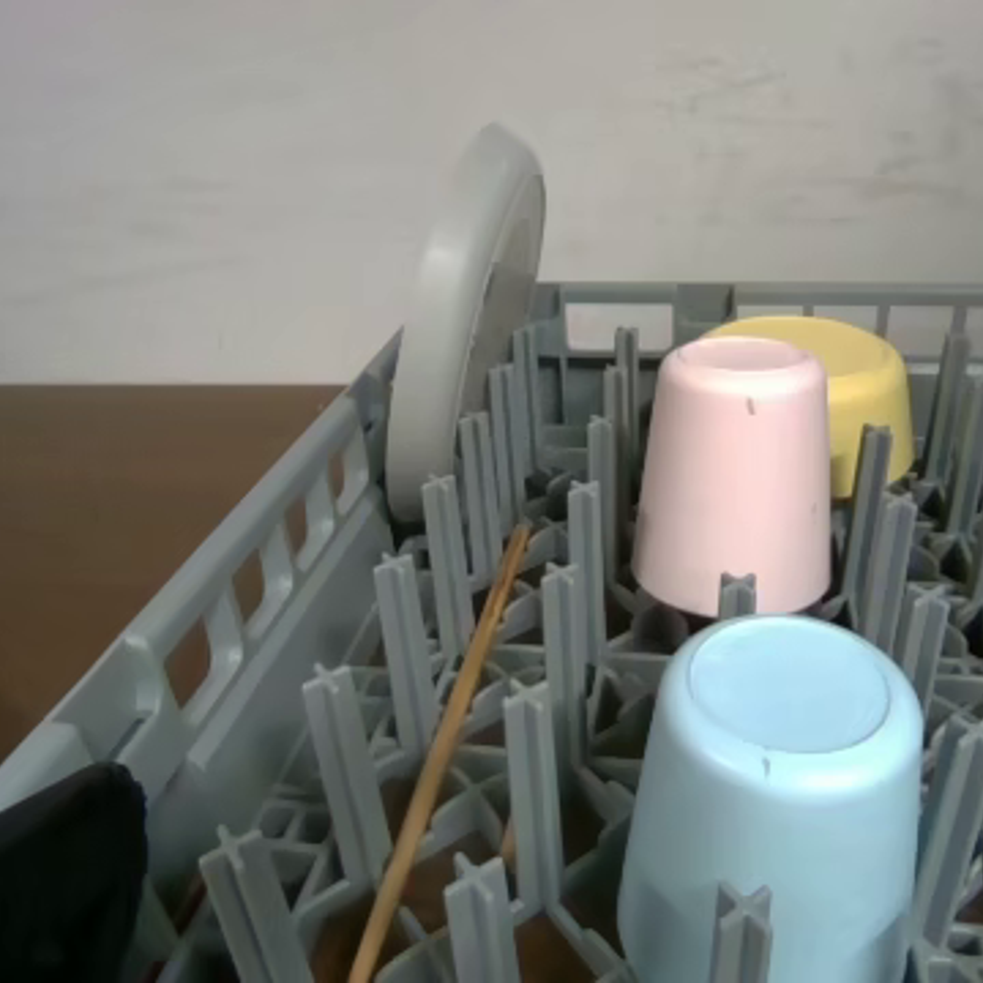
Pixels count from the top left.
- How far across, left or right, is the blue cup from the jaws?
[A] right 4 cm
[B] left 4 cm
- [A]
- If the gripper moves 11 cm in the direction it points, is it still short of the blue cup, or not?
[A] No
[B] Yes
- [A]
